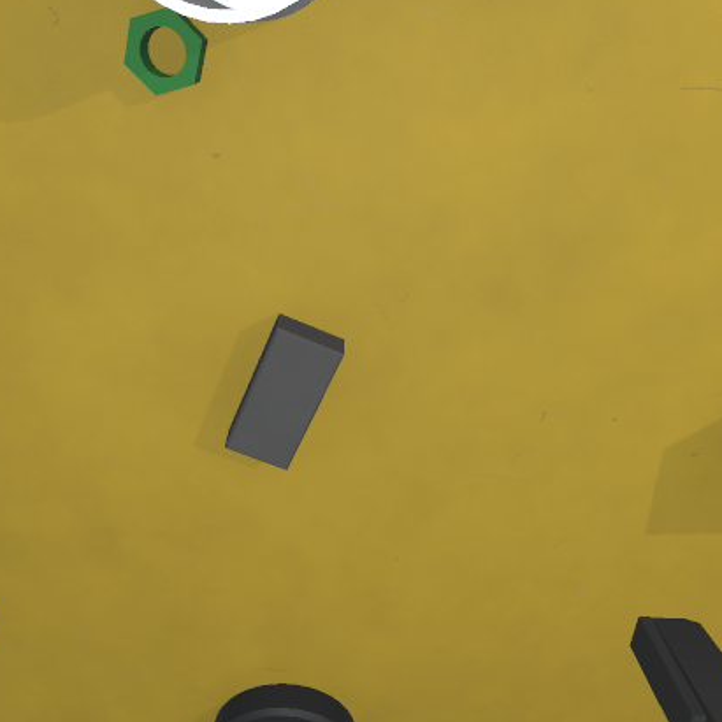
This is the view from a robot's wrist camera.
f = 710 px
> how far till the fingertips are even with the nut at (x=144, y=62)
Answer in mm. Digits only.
199
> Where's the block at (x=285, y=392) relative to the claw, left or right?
left
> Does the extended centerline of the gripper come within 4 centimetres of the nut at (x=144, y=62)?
No.
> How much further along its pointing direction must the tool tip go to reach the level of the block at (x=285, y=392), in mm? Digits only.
193
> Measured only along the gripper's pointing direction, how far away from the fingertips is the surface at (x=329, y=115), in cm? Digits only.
20.9
